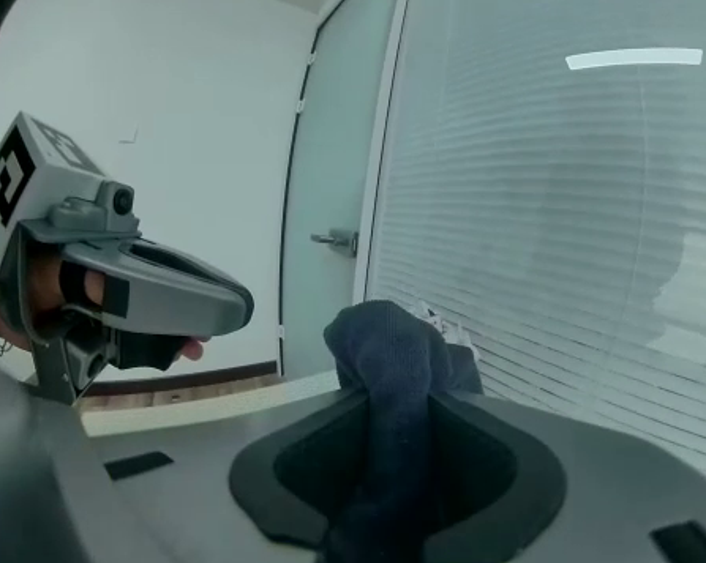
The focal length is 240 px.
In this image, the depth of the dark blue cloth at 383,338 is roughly 109 mm.
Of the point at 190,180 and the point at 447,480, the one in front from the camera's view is the point at 447,480.
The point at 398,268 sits 556 mm from the camera.
